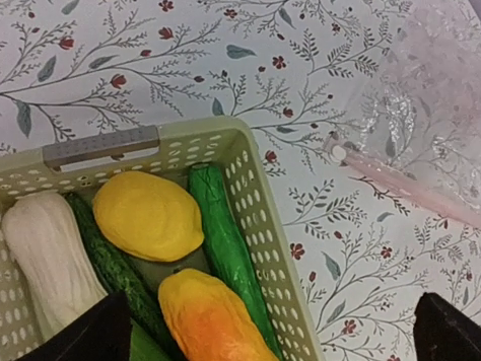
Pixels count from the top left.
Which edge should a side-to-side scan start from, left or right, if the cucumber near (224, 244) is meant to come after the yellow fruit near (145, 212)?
left
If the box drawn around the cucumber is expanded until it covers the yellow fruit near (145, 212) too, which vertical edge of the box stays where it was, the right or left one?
right
